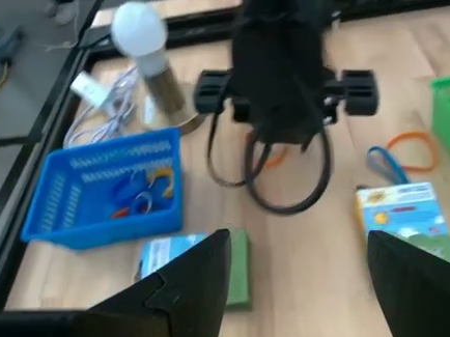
Q: Say whether the blue bin at (76,192) is less than 500mm from the pincer tips. Answer yes or no.
A: yes
Q: What side-to-side motion aligns the claw with the box at (398,211)? [mm]
A: right: 109
Q: How far is the box at (398,211) from where the picture was taken? [mm] Digits only.
A: 315
